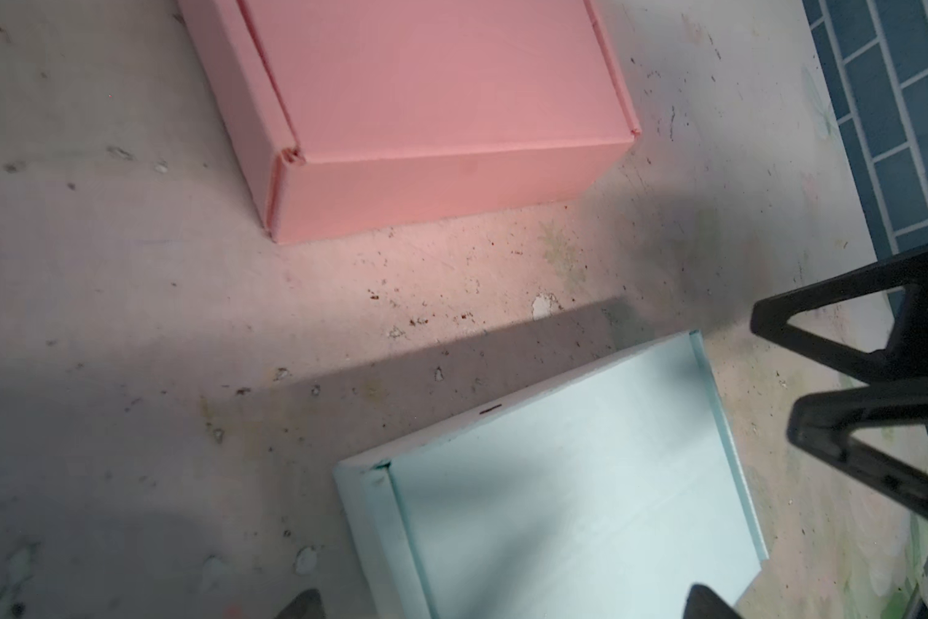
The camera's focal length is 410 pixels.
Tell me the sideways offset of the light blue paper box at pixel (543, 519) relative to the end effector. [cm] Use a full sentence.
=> The TCP must translate sideways to align with the light blue paper box at pixel (543, 519), by 1.4 cm to the right.
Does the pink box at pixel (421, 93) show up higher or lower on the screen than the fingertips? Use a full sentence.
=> In the image, the pink box at pixel (421, 93) appears higher than the fingertips.
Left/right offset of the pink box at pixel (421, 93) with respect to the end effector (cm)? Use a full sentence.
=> Seen from the wrist camera, the pink box at pixel (421, 93) is offset from the fingertips by 2.2 cm to the left.
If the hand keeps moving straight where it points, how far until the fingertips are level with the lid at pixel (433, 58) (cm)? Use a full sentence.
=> The remaining forward travel before the fingers are even with the lid at pixel (433, 58) is 9.3 cm.
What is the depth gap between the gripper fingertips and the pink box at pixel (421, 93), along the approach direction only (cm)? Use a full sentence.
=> Ignoring sideways offset, the pink box at pixel (421, 93) is ahead of the fingertips along the gripper's pointing direction by 8.3 cm.
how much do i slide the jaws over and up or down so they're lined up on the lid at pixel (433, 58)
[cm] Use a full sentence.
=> The planar move that aligns the end effector with the lid at pixel (433, 58) is 1.9 cm to the left and 11.0 cm up.
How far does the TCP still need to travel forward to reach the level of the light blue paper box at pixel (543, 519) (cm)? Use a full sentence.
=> The approach-axis offset between the TCP and the light blue paper box at pixel (543, 519) is 2.9 cm.
